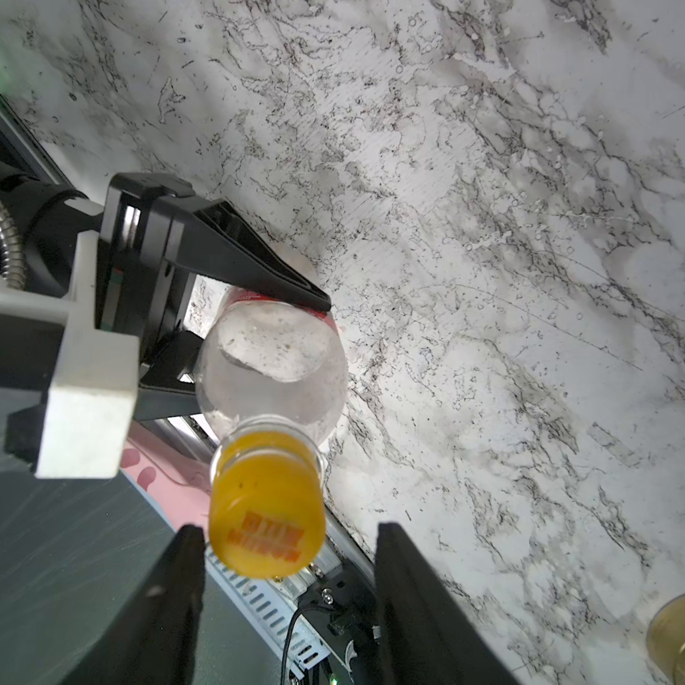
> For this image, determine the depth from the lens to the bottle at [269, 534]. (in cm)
8.7
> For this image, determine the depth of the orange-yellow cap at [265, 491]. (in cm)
8.6
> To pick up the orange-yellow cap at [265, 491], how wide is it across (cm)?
2.6
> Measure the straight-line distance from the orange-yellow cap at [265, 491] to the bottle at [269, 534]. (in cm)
0.9
